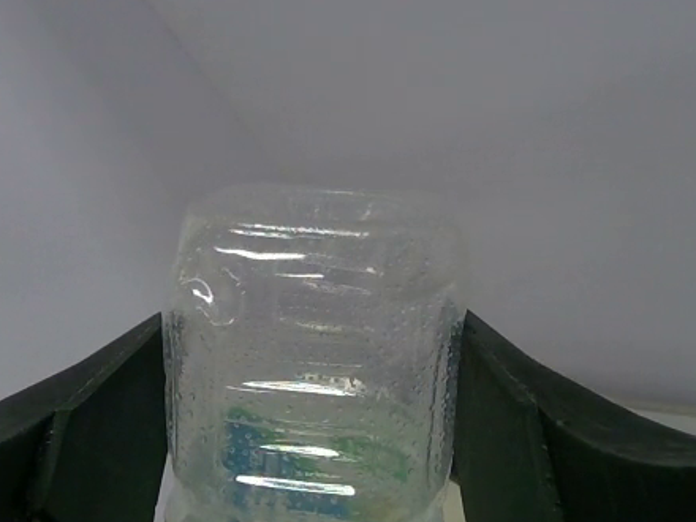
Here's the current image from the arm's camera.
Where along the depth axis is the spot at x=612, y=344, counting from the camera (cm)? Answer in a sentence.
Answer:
The depth of the spot at x=612, y=344 is 52 centimetres.
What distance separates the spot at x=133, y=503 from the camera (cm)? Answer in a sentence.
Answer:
From the lens, the spot at x=133, y=503 is about 11 centimetres away.
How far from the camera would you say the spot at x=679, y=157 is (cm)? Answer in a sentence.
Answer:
The distance between the lens and the spot at x=679, y=157 is 37 centimetres.
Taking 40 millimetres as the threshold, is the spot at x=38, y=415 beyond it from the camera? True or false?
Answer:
true
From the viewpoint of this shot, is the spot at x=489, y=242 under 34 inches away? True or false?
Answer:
true
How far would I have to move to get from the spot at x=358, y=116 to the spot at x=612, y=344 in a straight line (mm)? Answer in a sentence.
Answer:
The distance separating the spot at x=358, y=116 and the spot at x=612, y=344 is roughly 282 millimetres.
